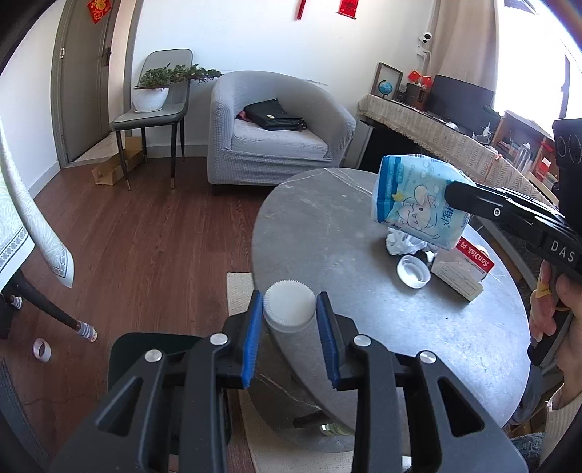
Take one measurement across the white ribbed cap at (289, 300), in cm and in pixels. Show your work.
True size ~ 3.1 cm
Edge pixels: (289, 279), (289, 333)
Size in the image = 333 - 279 = 54 px
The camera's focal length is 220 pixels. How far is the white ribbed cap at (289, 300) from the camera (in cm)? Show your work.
Distance from the camera = focal length * true size / size in the image = 220 * 3.1 / 54 = 12.6 cm
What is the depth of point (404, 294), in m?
0.20
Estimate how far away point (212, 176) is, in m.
1.00
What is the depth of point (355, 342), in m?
0.07
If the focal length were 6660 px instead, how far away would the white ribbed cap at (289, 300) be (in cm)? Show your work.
Distance from the camera = focal length * true size / size in the image = 6660 * 3.1 / 54 = 382.3 cm
